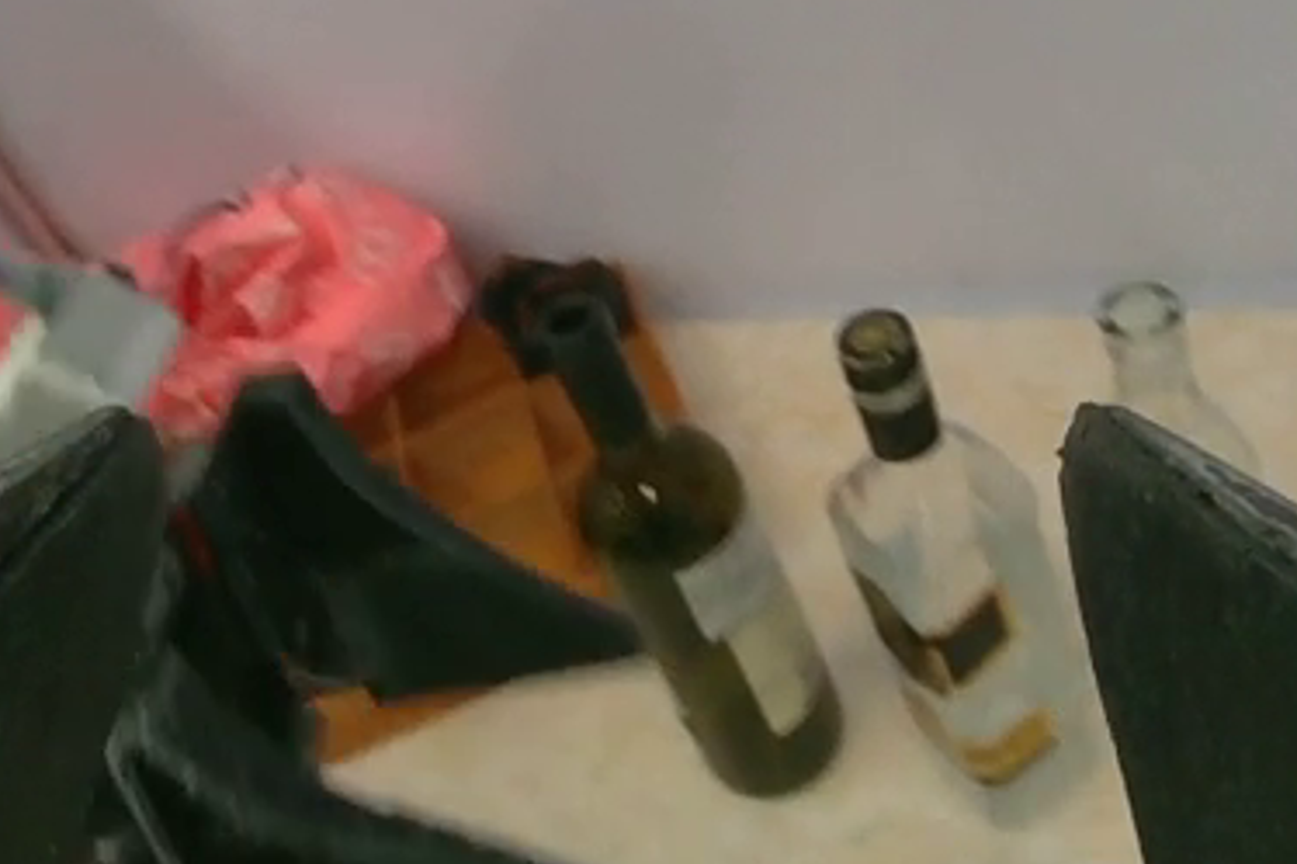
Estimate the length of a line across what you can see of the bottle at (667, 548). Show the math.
Actual size ~ 6.4 cm
Endpoints: (613, 578), (747, 506)
Apparent size = sqrt((747 - 613)**2 + (578 - 506)**2) = 152 px
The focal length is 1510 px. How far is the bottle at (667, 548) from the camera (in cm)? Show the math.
Depth = focal length * actual size / apparent size = 1510 * 6.4 / 152 = 63.6 cm
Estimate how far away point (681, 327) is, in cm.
101.3
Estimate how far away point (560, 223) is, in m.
1.016
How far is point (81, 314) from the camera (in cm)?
29.9
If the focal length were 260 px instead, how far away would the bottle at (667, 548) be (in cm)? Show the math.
Depth = focal length * actual size / apparent size = 260 * 6.4 / 152 = 10.9 cm
